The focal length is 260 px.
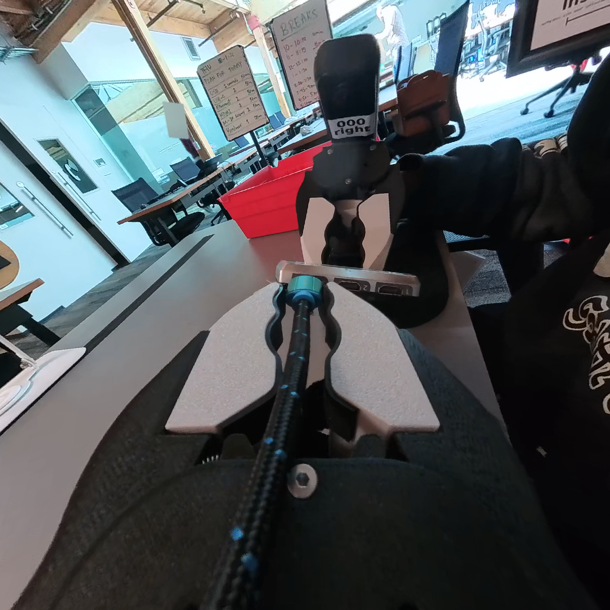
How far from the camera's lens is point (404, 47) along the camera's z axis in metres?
2.524

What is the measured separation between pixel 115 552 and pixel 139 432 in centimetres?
2.5

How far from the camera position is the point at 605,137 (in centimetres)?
22.4

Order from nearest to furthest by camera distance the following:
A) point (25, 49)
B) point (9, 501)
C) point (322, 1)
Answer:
point (9, 501)
point (322, 1)
point (25, 49)

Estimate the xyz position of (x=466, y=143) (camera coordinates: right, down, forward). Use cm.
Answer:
(168.1, -167.4, 265.7)

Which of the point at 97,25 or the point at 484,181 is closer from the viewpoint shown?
the point at 484,181

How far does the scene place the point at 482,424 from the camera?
0.063 m

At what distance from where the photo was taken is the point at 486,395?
15.7 cm

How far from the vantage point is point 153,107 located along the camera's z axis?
481.2 centimetres

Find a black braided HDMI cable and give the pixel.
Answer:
(290,363)

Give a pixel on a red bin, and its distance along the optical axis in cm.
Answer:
(264, 204), 49.3 cm

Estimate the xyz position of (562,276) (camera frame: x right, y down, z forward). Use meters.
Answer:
(0.241, -0.026, 0.239)

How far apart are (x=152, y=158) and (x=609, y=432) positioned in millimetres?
6298

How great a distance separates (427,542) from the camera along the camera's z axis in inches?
1.65

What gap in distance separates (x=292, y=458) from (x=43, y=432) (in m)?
0.423

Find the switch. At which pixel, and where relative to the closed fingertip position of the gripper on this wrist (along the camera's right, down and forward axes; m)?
(379, 284), offset (0.050, -0.004, 0.025)

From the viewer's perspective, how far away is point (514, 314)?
24.5 centimetres

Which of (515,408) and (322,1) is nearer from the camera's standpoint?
(515,408)

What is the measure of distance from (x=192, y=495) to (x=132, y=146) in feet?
20.361

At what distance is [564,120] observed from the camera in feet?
7.173
